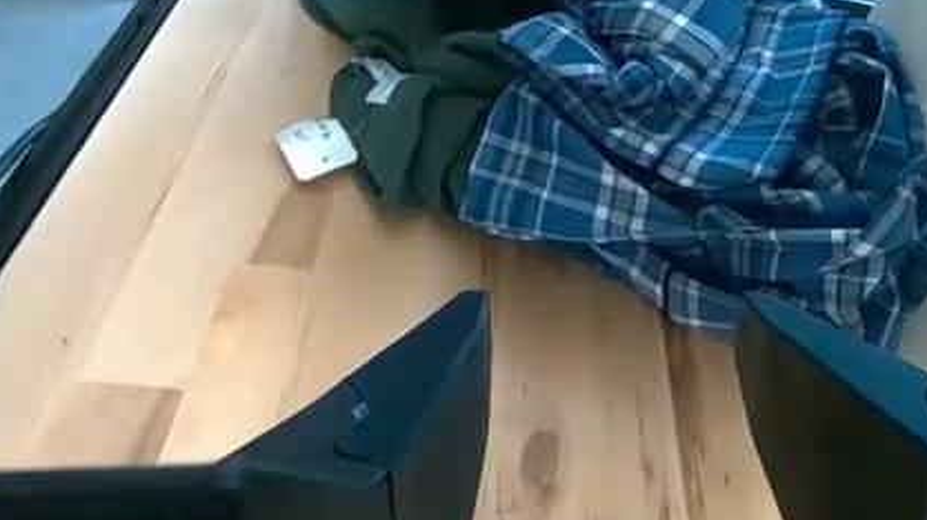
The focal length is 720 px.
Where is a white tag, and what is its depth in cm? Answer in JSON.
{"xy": [314, 145], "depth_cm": 42.4}
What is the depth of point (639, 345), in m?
0.38
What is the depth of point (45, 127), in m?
0.40
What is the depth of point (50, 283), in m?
0.33
